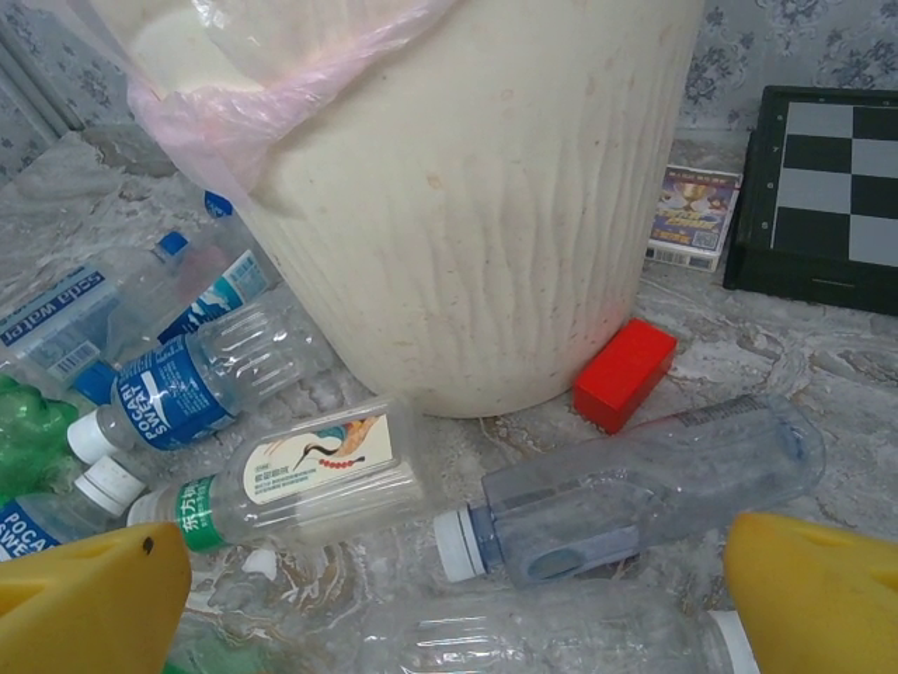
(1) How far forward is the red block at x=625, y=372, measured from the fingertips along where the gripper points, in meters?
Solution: about 0.198 meters
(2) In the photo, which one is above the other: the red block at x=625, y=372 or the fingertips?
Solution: the red block at x=625, y=372
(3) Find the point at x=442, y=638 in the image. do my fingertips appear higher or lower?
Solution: higher
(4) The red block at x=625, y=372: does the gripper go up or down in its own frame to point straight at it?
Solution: down
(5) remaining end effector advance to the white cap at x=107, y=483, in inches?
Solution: about 6.7 inches
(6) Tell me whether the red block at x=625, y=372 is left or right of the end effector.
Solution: right
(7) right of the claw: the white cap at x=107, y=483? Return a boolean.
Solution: false
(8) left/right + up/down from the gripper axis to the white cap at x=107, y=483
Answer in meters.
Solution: left: 0.192 meters, then down: 0.130 meters
